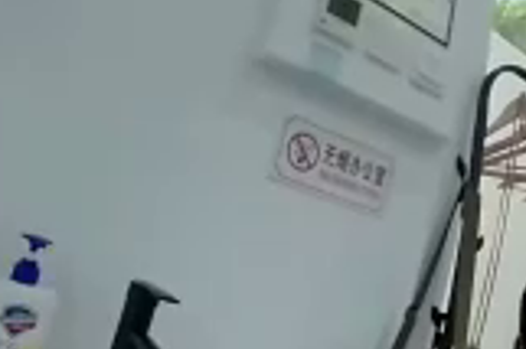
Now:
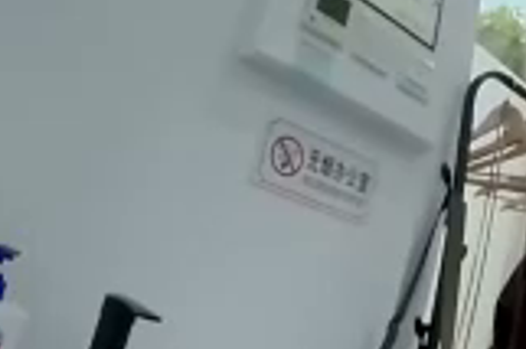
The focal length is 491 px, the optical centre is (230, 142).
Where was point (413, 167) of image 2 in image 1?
[429, 161]
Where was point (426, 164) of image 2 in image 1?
[442, 158]
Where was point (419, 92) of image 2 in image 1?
[433, 88]
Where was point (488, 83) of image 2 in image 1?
[503, 76]
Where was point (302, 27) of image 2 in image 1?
[313, 29]
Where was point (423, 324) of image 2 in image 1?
[439, 313]
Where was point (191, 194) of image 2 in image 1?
[210, 188]
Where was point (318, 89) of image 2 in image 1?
[332, 88]
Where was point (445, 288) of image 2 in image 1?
[462, 279]
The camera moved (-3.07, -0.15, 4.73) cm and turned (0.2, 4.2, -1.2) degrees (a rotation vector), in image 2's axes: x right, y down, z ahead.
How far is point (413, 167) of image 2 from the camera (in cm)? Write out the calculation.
Match in image 1: (429, 161)
Lens distortion: too large to triangulate
Depth by eye ≈ 93.5 cm
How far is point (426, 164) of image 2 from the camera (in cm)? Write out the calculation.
Match in image 1: (442, 158)
Lens distortion: too large to triangulate
Depth by eye ≈ 92.6 cm
